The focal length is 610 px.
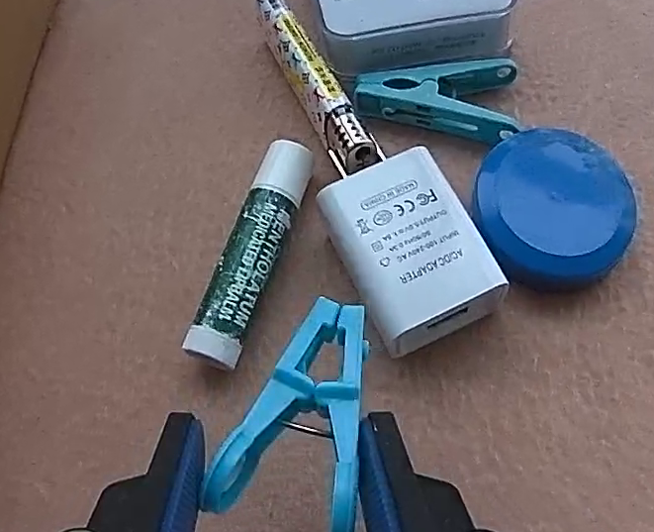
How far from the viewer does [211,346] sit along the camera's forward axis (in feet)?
0.524

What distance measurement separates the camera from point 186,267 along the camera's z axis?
18.6cm

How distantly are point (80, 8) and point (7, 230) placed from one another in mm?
118

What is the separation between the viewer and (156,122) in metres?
0.212

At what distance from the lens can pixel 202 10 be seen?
0.772 feet

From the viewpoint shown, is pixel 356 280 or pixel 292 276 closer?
pixel 356 280

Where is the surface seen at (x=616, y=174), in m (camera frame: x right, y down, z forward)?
(0.087, -0.027, 0.167)

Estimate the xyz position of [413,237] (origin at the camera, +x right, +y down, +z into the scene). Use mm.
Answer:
(22, -7, 156)

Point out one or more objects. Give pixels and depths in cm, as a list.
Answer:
- white adapter [409, 247]: 15.5 cm
- light blue clothespin [297, 407]: 11.7 cm

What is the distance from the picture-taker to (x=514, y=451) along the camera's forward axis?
0.151m

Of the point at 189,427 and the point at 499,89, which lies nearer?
the point at 189,427

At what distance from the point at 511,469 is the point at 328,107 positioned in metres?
0.114

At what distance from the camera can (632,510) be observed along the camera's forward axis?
0.139 meters

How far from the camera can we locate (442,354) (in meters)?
0.165

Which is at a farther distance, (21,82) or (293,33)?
(21,82)

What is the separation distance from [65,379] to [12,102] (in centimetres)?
11.7

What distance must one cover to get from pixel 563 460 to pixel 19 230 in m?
0.193

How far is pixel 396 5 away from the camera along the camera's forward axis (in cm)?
19.0
